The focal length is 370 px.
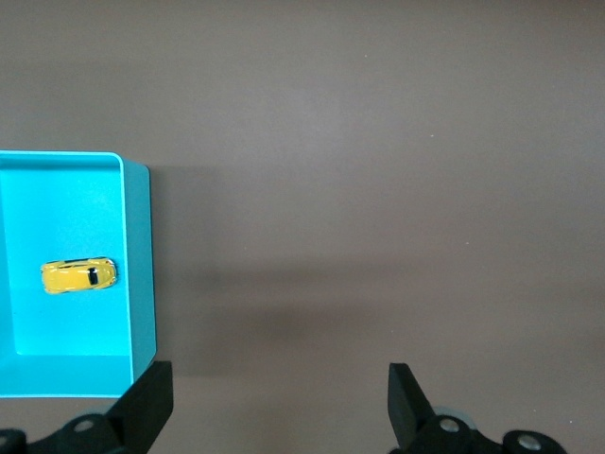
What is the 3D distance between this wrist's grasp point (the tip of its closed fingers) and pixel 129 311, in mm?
378

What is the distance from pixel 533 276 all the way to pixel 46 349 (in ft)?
2.570

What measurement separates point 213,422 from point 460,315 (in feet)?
1.448

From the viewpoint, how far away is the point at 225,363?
58.9 cm

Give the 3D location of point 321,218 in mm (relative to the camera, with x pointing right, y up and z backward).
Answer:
(25, 20, -562)

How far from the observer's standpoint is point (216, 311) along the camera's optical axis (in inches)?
22.73

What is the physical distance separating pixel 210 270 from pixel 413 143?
0.366 meters

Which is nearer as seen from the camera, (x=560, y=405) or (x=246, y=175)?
(x=246, y=175)

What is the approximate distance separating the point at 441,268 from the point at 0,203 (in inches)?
26.84

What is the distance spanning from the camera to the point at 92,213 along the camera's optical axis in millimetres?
554

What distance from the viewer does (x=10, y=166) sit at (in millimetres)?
539

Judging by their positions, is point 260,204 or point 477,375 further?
point 477,375

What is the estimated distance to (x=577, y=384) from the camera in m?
0.604

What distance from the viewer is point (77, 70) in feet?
1.734

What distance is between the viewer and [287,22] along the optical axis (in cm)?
52.6

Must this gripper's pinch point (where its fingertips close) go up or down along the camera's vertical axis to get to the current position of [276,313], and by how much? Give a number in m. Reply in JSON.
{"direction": "down", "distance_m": 0.068}

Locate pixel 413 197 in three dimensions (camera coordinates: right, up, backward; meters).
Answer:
(0.165, 0.052, -0.561)

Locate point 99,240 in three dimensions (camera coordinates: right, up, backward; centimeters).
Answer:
(-31.6, -1.5, -55.9)

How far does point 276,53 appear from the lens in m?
0.531

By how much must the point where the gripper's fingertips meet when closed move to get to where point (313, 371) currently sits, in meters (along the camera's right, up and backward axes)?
(0.023, -0.165, -0.429)

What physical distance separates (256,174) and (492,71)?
0.382 meters

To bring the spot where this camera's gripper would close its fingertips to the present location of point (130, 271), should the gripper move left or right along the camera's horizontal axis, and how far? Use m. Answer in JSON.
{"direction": "left", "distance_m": 0.217}

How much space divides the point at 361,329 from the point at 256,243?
0.709ft

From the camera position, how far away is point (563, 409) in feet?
2.001
